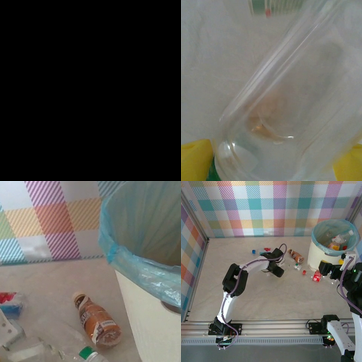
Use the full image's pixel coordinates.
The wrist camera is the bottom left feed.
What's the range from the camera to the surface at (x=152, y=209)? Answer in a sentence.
The surface at (x=152, y=209) sits about 0.400 metres away.
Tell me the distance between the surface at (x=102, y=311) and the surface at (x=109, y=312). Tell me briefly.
Roughly 0.067 metres in a straight line.
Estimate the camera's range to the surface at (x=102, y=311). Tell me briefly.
Looks like 0.528 metres.
